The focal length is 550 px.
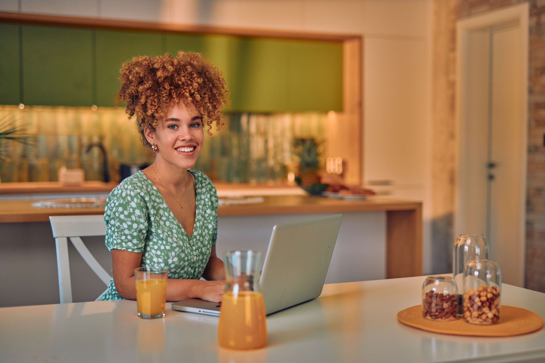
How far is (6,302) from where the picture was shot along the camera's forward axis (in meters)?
2.62

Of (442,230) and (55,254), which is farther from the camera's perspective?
(442,230)

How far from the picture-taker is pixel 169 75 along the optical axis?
1.59 meters

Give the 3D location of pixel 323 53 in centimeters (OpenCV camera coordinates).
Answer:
(45, -114, 491)

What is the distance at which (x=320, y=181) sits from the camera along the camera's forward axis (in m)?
3.60

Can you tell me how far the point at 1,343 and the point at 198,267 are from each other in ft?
2.22

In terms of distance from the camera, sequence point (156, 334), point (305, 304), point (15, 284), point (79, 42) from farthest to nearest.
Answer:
point (79, 42) > point (15, 284) > point (305, 304) > point (156, 334)

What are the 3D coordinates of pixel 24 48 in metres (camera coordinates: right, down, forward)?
(-1.84, -0.99, 4.09)

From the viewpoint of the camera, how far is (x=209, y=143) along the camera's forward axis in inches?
193

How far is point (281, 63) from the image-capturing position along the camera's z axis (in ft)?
15.7

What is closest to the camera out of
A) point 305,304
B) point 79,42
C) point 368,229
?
point 305,304

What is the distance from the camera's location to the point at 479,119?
4.67 m

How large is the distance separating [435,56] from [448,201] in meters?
1.32

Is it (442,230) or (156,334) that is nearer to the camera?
(156,334)

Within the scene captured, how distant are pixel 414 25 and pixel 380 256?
253 cm

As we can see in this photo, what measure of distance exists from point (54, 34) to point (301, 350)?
12.7ft

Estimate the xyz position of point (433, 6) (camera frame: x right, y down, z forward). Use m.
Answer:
(1.46, -1.59, 5.00)

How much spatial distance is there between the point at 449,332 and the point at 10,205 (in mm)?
2387

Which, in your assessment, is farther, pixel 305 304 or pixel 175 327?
pixel 305 304

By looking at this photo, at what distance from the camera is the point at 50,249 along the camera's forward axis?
265cm

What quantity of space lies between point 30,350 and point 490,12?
172 inches

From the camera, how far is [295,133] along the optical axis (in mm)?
5188

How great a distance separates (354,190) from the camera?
3.37 metres
